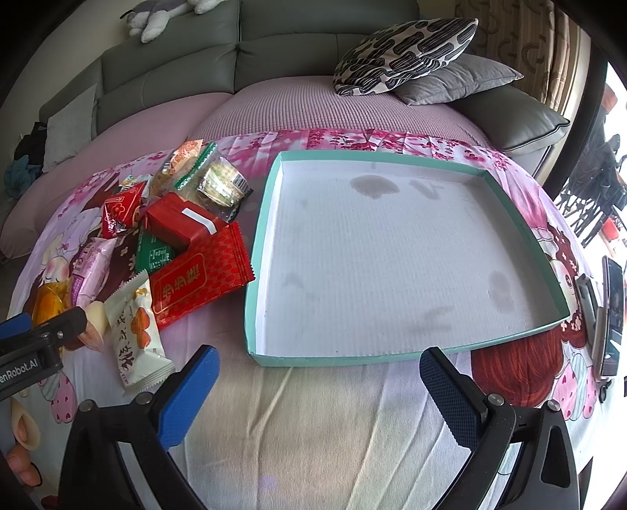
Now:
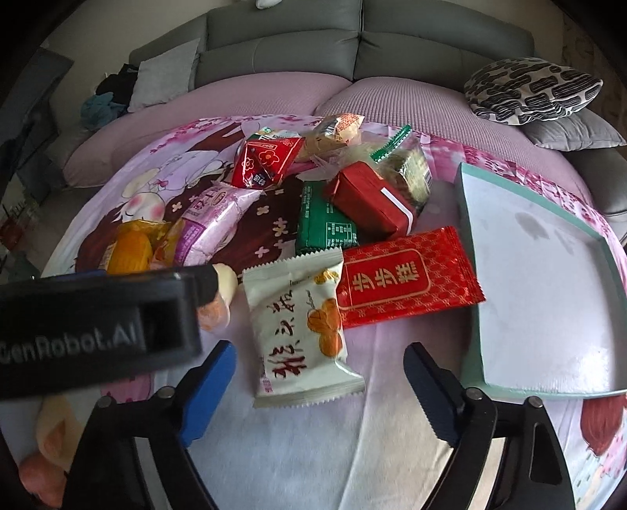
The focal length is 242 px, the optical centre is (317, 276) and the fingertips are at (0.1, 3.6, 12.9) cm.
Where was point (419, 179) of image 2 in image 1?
[224, 187]
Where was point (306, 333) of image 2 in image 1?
[131, 335]
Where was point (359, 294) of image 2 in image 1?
[165, 300]
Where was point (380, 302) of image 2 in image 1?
[176, 302]
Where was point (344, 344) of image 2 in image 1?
[155, 338]
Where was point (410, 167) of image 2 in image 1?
[210, 181]
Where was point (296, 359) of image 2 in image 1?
[129, 354]
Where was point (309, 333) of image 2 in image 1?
[132, 335]
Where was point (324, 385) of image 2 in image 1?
[152, 371]
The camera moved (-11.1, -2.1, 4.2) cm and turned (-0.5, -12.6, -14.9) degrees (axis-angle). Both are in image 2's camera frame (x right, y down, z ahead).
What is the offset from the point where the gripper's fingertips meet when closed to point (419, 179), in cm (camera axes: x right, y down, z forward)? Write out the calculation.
Match in image 1: (224, 187)
Lens distortion: too large to triangulate
Depth ≈ 19.3 cm
Right of the camera ≈ 9.2 cm
Down from the camera ≈ -8.8 cm
Offset = (right, down, depth) - fingertips = (9.2, -8.8, 19.3) - (0.1, 3.6, 12.9) = (9.1, -12.4, 6.4) cm
Is that point where the fingertips would close? no
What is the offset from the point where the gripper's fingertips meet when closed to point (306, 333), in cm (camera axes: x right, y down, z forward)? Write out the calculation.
Match in image 1: (131, 335)
Lens distortion: too large to triangulate
Depth ≈ 12.8 cm
Right of the camera = (x - centre x) × depth / focal length = (306 - 317) × 12.8 / 242 = -0.6 cm
Down from the camera = (y - centre y) × depth / focal length = (333 - 276) × 12.8 / 242 = 3.0 cm
Offset = (right, down, depth) - fingertips = (-0.6, 3.0, 12.8) - (0.1, 3.6, 12.9) = (-0.7, -0.6, -0.1) cm
Is that point where the fingertips would close? yes
